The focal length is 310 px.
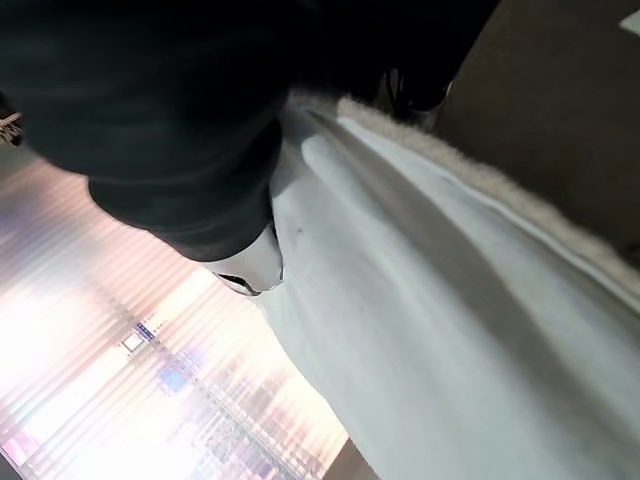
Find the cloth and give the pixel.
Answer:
[440, 319]

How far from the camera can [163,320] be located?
49.95 inches

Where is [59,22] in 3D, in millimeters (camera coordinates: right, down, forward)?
(-74, -70, 94)

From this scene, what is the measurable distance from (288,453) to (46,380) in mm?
924

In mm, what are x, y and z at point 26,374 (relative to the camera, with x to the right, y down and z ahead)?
(-1022, 437, 1159)

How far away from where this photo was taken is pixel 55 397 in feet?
3.753

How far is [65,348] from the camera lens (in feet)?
3.940

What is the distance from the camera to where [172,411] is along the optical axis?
1167 mm

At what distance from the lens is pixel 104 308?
1.261 metres

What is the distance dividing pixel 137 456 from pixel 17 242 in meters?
0.990

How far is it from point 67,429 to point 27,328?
413 millimetres

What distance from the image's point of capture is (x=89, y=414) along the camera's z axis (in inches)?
44.81

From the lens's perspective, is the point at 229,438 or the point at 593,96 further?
the point at 229,438

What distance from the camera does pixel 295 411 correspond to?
47.37 inches

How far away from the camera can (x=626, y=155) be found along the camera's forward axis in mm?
168

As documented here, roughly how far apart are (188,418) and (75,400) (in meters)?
0.411

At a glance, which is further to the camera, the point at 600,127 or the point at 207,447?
the point at 207,447
